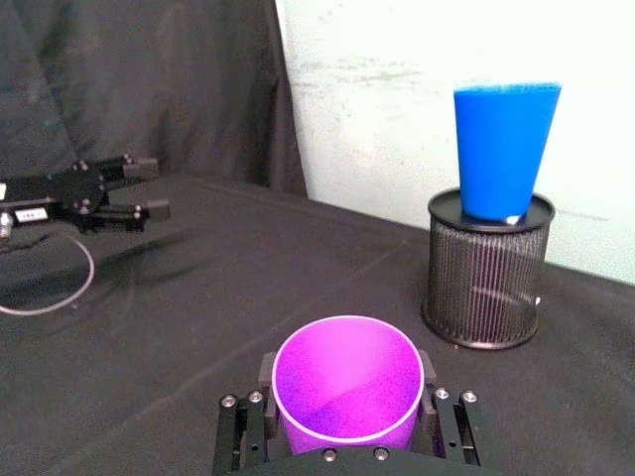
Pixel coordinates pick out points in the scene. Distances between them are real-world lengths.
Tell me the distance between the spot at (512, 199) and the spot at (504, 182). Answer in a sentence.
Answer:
distance from the spot at (512, 199) to the spot at (504, 182) is roughly 1.4 cm
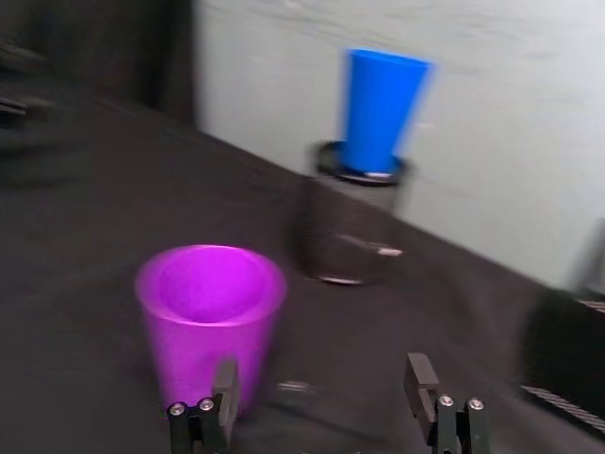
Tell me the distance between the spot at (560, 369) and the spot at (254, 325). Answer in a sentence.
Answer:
distance from the spot at (560, 369) to the spot at (254, 325) is roughly 20.0 cm
